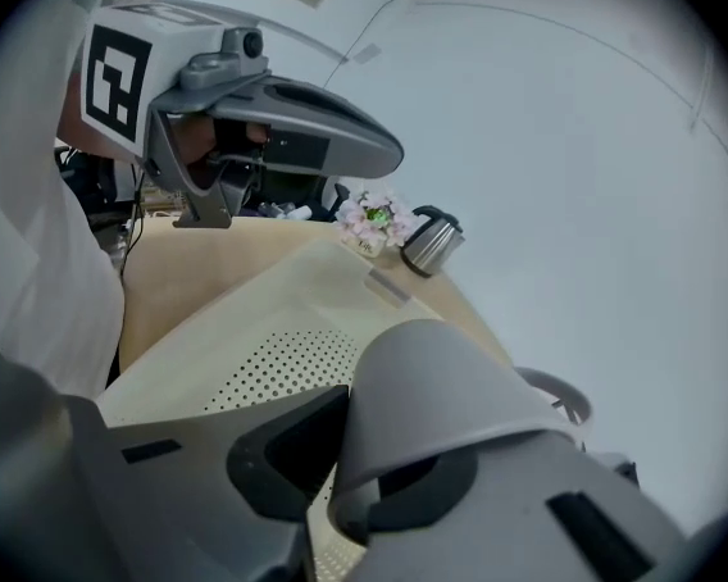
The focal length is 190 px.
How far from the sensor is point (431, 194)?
2.638 ft

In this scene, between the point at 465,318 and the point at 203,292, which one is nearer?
the point at 203,292

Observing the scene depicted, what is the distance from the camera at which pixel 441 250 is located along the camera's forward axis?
2.023ft

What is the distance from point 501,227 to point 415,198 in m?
0.40

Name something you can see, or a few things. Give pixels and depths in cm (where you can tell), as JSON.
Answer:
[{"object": "cup", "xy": [433, 389]}, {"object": "basket", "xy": [260, 342], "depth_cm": 24.8}]

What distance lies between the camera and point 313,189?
110.8 centimetres

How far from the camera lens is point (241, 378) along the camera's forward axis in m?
0.20

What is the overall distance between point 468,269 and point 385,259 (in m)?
0.38

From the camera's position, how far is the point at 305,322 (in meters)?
0.30

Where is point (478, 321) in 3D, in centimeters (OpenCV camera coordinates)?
(43.1, 11.1, 66.9)

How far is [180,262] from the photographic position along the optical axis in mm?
250

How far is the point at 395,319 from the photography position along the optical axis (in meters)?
0.31

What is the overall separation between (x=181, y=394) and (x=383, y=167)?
30.7 cm

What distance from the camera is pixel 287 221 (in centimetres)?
48.5

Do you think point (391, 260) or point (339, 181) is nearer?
point (391, 260)

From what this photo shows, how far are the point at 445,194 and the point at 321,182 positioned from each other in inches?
30.52

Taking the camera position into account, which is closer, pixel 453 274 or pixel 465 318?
pixel 465 318

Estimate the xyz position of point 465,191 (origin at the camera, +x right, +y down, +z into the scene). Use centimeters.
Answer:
(42.2, -40.8, 70.5)
